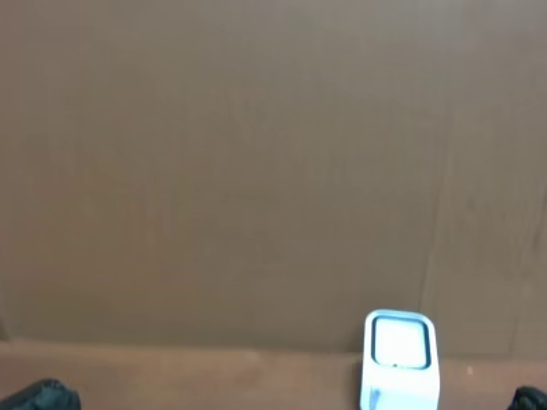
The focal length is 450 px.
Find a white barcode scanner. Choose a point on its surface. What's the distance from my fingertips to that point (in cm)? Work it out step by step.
Where the fingertips would meet: pixel (283, 407), depth ≈ 9.5 cm
White barcode scanner: pixel (400, 357), depth ≈ 53.9 cm
Forward = object depth - fingertip depth = 53.9 - 9.5 = 44.4 cm
Right of the fingertips ≈ 13.7 cm
Down from the fingertips ≈ 9.7 cm
Distance = √(forward² + right² + down²) = √(44.4² + 13.7² + 9.7²) = 47.5 cm
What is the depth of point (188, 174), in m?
0.591
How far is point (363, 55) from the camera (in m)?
0.521
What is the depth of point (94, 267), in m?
0.656
